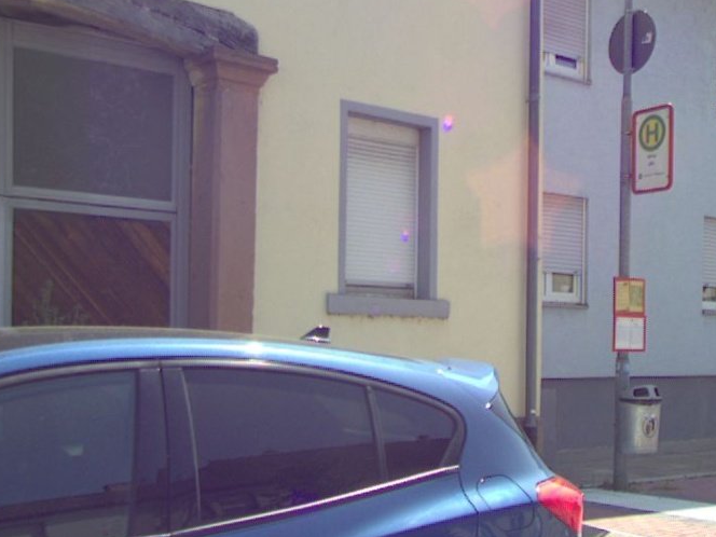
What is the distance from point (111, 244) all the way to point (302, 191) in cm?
156

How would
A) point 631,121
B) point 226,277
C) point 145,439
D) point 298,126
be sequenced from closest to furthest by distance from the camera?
point 145,439 < point 226,277 < point 298,126 < point 631,121

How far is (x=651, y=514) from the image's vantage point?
8.31 m

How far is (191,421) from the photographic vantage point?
8.69 ft

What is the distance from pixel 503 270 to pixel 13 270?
4.44m

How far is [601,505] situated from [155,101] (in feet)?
15.4

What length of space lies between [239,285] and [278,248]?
20.3 inches

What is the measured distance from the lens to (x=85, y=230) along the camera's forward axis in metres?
7.48

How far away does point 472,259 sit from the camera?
952cm

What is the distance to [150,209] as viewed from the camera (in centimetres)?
854

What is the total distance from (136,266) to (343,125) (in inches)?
80.4

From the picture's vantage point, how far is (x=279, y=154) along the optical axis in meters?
8.19

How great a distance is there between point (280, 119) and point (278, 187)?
1.61ft

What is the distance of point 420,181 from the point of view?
9.34m

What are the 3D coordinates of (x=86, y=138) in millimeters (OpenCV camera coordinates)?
(-1897, -869, 7542)

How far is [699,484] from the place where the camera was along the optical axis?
10342mm

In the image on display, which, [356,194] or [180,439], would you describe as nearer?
[180,439]

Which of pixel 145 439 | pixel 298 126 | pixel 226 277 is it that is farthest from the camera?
pixel 298 126

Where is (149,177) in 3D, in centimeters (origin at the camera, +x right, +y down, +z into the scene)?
(-153, -63, 787)

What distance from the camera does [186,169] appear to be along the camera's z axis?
7995 mm

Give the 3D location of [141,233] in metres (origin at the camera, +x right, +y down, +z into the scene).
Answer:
(-1.57, -0.24, 7.77)

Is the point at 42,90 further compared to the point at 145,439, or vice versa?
the point at 42,90

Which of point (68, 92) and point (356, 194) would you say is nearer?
point (68, 92)
